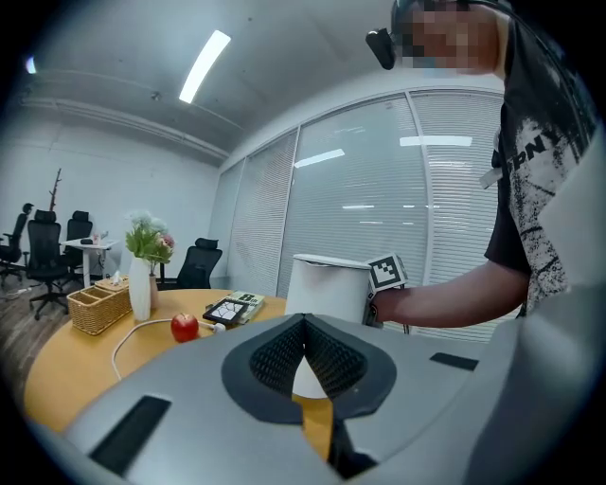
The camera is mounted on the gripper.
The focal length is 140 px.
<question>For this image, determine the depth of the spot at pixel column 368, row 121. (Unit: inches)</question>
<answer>Maybe 35.5in.</answer>
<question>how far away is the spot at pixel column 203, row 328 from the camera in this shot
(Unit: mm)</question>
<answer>380mm from the camera.</answer>
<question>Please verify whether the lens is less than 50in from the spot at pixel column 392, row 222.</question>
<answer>yes</answer>
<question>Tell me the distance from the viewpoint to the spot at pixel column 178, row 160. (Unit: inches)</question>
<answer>The spot at pixel column 178, row 160 sits about 85.3in away.</answer>
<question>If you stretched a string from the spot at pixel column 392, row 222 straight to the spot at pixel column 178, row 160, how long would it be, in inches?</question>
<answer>My estimate is 148.1in.</answer>
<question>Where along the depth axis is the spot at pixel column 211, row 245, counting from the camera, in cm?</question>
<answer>About 179.4cm.</answer>
